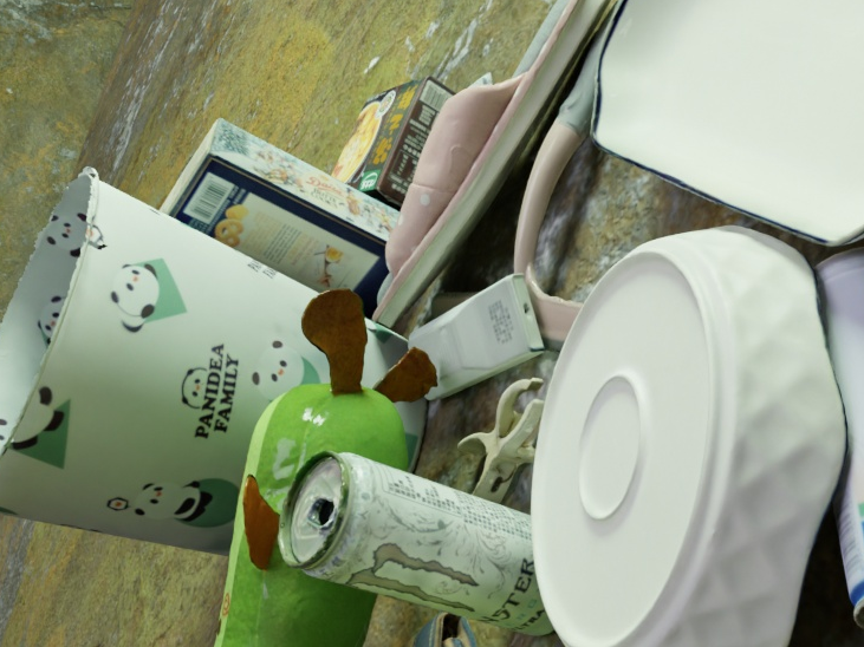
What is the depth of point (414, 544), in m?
0.49
